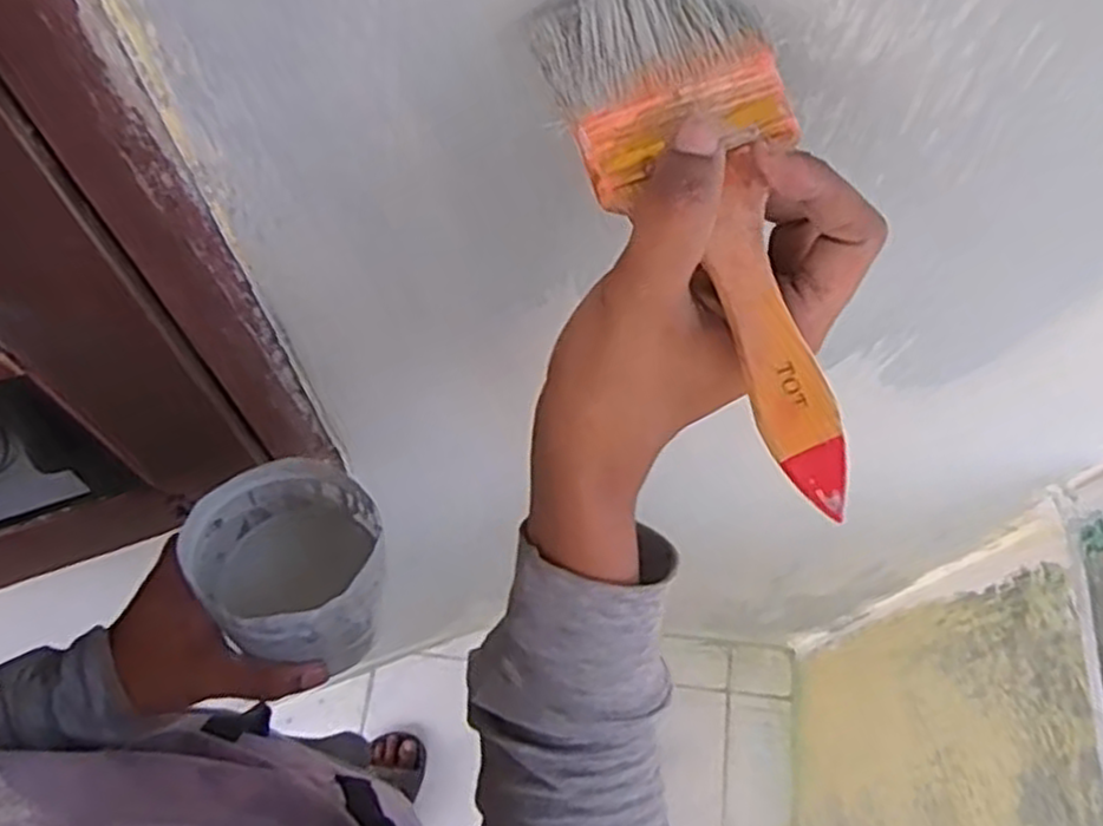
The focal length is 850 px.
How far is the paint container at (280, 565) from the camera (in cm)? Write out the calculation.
Edges: (283, 458), (283, 661)
Real span ≈ 10.4 cm
Span in pixels = 661 - 458 = 203 px
Distance from the camera = focal length × real span / span in pixels = 850 × 10.4 / 203 = 43.5 cm
